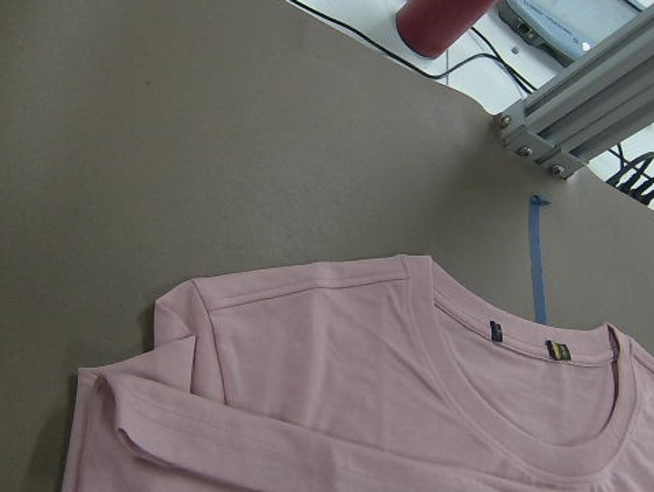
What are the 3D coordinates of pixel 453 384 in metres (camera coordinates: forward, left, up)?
(0.354, -0.069, -0.076)

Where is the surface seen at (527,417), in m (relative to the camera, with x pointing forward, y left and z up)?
(0.374, -0.115, -0.098)

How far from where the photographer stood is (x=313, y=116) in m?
0.382

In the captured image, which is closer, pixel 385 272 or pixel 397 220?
pixel 385 272

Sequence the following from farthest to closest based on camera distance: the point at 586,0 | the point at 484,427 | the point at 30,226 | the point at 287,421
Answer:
the point at 586,0 > the point at 484,427 > the point at 287,421 > the point at 30,226

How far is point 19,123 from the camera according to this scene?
0.280 m

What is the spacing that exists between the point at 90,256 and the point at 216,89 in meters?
0.127

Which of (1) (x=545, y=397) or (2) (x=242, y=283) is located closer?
(2) (x=242, y=283)

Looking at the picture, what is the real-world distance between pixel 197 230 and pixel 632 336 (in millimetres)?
330

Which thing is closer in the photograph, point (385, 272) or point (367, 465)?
point (367, 465)

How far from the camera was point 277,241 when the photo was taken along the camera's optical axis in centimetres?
33.1

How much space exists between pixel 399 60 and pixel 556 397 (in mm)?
371

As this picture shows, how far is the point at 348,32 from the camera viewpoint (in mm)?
605

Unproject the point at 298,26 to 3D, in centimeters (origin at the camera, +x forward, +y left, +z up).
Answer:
(41.0, 1.9, 14.4)

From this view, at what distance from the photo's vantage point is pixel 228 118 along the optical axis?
34.6 cm

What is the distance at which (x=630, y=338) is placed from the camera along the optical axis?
0.459 metres

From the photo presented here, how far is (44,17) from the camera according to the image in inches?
12.16

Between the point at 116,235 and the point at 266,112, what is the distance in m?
0.124

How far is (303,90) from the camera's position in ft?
1.270

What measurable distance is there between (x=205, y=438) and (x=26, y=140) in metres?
0.153

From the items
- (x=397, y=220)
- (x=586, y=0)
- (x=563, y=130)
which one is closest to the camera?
(x=397, y=220)

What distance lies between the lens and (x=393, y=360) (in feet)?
1.113

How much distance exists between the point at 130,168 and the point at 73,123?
1.32 inches
